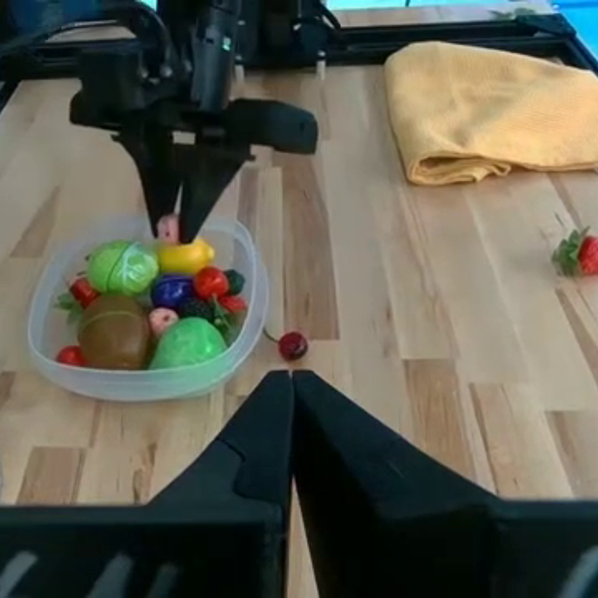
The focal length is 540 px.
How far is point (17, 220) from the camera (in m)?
0.533
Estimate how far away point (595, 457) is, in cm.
34.2
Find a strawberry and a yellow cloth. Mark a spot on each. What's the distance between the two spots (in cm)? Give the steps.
Strawberry: at (578, 256), depth ≈ 43.3 cm
Yellow cloth: at (494, 110), depth ≈ 54.5 cm
Difference across the image ≈ 15.9 cm
Depth difference = 54.5 − 43.3 = 11.2 cm
Distance = √(difference across the image² + depth difference²) = √(15.9² + 11.2²) = 19.4 cm
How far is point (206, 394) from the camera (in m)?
0.390
